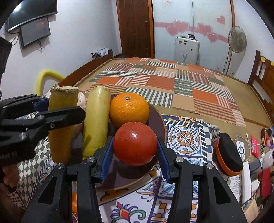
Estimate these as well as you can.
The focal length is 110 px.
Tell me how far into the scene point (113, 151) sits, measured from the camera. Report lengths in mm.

106 millimetres, roughly.

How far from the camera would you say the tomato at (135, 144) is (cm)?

The camera is 9 centimetres from the tomato at (135, 144).

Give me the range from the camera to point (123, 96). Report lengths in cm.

16 centimetres or so.

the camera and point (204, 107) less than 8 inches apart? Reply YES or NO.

NO

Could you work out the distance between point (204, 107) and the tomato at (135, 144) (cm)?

Straight line: 54 centimetres.

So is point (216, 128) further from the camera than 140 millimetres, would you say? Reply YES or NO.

YES

